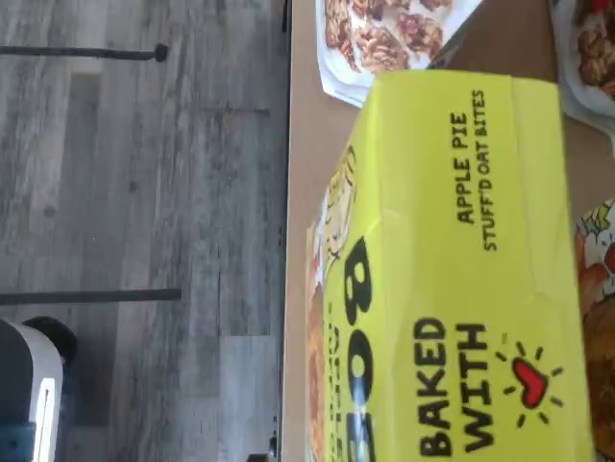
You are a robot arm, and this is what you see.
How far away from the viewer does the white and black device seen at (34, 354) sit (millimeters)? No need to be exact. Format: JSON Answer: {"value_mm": 645}
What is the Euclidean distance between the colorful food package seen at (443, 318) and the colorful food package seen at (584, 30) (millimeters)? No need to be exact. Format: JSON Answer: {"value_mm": 228}
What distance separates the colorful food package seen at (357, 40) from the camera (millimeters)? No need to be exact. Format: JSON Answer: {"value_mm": 259}
